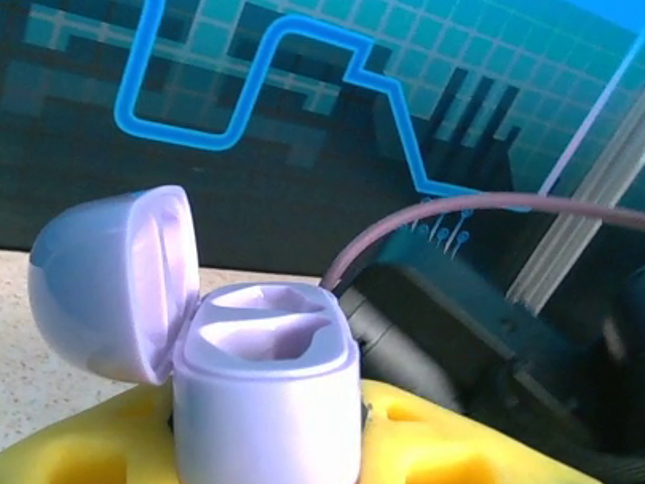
<question>Give the 3D distance separating the spot at (481, 245) and the lilac charging case at (264, 440). Give it in cm. Tell me briefly.</question>
<answer>About 86.0 cm.</answer>
<question>Work out how far the spot at (628, 438) is from the camera's viewpoint. Give it in cm. Answer in a sentence.</question>
<answer>It's roughly 17.6 cm from the lens.</answer>
<question>From the camera's point of view, which is nearer: the lilac charging case at (264, 440) or the spot at (366, 98)? Tell me briefly.</question>
<answer>Looks like the lilac charging case at (264, 440).</answer>
<question>Give the depth of the spot at (481, 245) relative to the camera. Give it in cm. Answer in a sentence.</question>
<answer>It's about 89.5 cm away.</answer>
<question>Relative to the spot at (209, 460), how far back does the spot at (569, 462) sit (cm)? Tell me briefly.</question>
<answer>Looks like 11.3 cm.</answer>
<question>the depth at the spot at (626, 192) (cm)? Answer in a sentence.</question>
<answer>That's 88.3 cm.</answer>
<question>From this vantage point, how far off is the spot at (358, 103) (cm)? Tell me briefly.</question>
<answer>66.3 cm, roughly.</answer>
